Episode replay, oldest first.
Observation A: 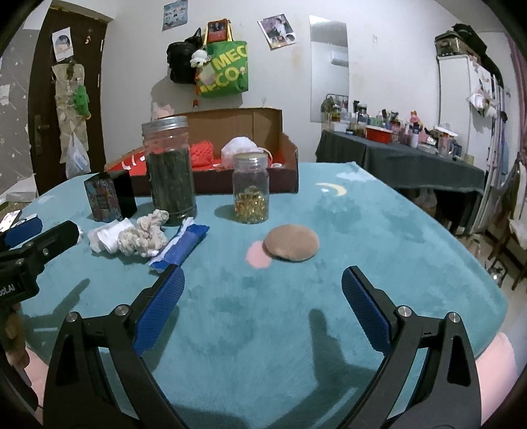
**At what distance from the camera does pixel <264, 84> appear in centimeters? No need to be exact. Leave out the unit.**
122

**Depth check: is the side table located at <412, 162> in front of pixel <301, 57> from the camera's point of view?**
Yes.

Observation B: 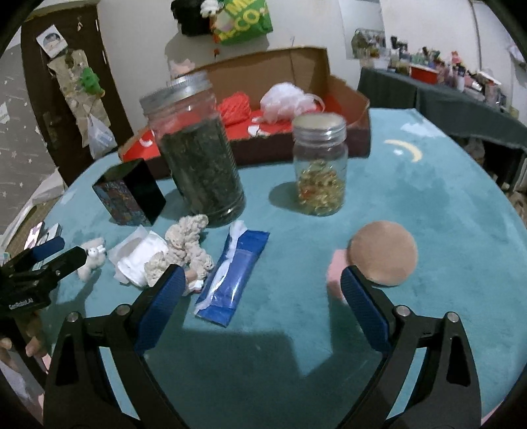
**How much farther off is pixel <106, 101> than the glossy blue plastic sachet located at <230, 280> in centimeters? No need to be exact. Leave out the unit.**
95

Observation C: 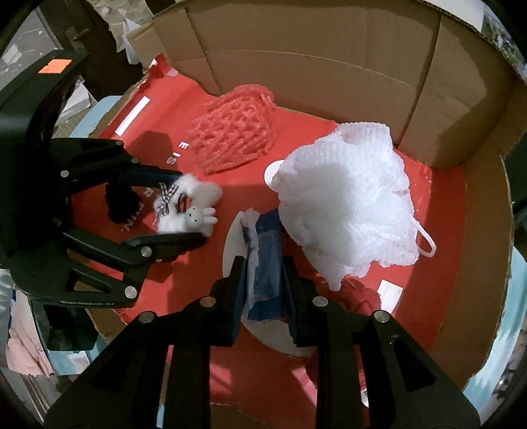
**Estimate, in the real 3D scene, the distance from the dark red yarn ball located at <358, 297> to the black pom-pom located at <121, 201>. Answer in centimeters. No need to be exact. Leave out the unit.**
20

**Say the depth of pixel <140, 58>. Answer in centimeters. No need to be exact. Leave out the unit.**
16

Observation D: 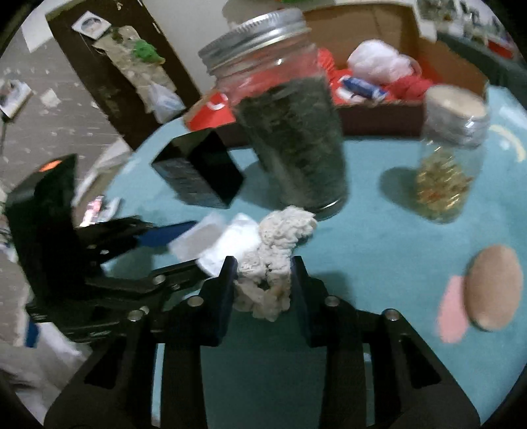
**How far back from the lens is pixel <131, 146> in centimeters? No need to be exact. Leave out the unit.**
107

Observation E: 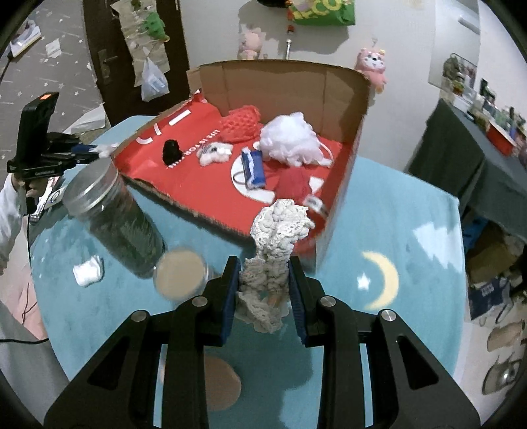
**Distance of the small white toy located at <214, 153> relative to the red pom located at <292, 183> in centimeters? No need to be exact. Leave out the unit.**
14

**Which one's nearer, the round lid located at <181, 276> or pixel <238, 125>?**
round lid located at <181, 276>

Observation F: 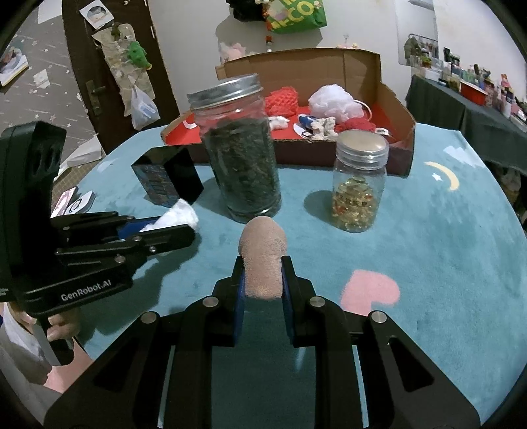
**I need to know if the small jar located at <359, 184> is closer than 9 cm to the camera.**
No.

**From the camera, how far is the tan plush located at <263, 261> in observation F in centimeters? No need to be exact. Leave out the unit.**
10

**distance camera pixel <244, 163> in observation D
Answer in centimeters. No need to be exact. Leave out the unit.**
23

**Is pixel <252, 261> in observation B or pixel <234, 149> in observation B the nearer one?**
pixel <252, 261> in observation B

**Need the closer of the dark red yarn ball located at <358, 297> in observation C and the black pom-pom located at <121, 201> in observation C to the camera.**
dark red yarn ball

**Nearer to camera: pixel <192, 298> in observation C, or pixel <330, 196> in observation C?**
pixel <330, 196> in observation C

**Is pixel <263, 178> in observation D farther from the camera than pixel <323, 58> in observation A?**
No.

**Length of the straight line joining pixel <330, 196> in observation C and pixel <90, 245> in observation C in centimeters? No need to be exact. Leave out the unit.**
13

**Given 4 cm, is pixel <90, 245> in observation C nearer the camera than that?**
No.

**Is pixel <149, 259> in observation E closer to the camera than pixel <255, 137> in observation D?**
No.

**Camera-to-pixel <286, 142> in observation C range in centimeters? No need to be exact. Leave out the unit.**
18

